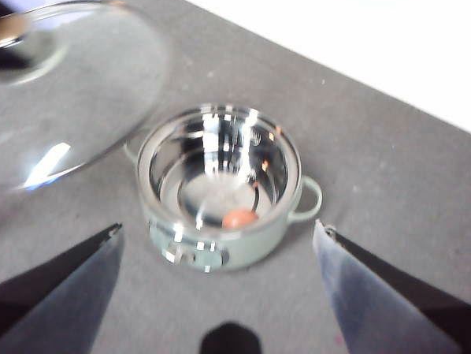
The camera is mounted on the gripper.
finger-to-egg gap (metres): 0.400
